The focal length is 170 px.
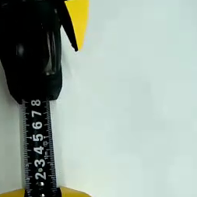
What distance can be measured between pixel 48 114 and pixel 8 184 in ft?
0.223

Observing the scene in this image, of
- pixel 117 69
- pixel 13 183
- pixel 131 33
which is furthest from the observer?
pixel 131 33

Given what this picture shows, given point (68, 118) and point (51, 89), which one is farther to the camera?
point (68, 118)

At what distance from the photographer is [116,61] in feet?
0.602

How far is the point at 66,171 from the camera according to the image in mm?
124

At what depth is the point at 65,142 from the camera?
0.133 m

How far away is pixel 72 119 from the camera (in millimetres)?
143

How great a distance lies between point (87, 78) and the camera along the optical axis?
164 mm

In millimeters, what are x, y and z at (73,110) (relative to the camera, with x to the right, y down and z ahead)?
(-22, 10, 147)

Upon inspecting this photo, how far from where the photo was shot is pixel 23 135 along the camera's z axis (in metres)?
0.125

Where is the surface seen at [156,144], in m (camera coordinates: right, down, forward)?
(0.061, 0.043, 0.155)

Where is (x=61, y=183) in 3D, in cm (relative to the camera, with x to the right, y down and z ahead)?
(-2.7, 6.9, 11.8)

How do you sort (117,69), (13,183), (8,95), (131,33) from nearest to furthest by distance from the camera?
(13,183), (8,95), (117,69), (131,33)

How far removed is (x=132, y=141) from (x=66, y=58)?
106mm

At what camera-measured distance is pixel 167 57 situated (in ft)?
0.700

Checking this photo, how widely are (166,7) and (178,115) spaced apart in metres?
0.242

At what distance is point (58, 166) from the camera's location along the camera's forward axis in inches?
4.87

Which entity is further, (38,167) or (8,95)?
(8,95)

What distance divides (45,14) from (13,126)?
0.314 feet

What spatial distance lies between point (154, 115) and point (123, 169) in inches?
2.54

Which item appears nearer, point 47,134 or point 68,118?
point 47,134

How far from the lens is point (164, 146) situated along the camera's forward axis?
0.517 feet

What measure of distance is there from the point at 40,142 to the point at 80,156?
0.037 m
